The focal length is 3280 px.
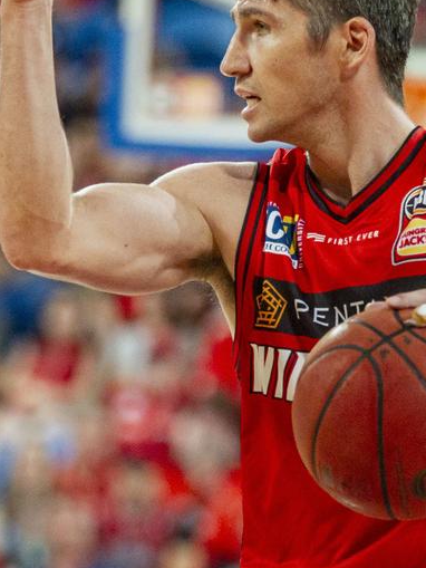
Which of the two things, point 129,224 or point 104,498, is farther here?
point 104,498

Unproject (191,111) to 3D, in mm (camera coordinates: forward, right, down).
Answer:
(13883, -92, -731)

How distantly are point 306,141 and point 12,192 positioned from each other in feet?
2.95

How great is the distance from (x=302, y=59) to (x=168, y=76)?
7.39 m

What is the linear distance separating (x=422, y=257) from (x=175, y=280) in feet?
2.47

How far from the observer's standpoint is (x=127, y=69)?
13617mm

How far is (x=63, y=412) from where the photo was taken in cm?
1900

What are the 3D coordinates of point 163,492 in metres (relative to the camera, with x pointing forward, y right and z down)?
(17.67, -0.27, 1.12)

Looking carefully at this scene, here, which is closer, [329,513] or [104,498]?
[329,513]

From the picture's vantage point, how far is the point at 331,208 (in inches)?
263

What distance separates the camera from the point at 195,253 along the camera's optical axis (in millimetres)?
6898

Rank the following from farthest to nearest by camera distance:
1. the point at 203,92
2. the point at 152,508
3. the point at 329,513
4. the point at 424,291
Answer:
the point at 152,508 > the point at 203,92 > the point at 329,513 > the point at 424,291

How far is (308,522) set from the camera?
20.9ft

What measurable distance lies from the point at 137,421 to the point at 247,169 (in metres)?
11.7

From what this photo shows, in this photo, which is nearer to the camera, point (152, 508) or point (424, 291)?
point (424, 291)

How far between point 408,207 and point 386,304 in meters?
1.01

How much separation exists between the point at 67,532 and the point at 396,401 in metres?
11.9

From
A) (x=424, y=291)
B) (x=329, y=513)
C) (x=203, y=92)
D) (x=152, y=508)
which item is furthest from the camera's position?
(x=152, y=508)

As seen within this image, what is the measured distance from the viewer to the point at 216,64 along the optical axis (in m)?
14.7

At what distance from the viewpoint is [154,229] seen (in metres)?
6.72

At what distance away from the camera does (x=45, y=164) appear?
6.03m

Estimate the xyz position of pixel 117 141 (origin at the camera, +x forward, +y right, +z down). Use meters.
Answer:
(13.47, -0.39, -0.59)

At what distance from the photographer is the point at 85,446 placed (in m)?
18.5
